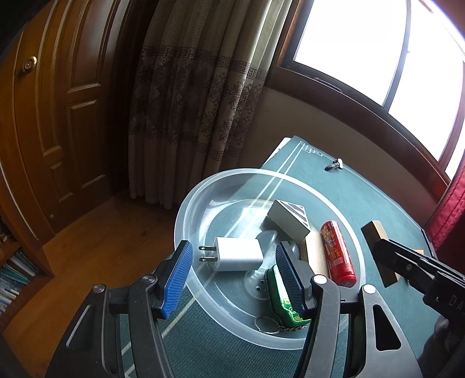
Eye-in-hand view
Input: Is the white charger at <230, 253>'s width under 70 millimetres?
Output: yes
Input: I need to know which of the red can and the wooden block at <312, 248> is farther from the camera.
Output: wooden block
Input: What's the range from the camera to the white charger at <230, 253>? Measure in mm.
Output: 151
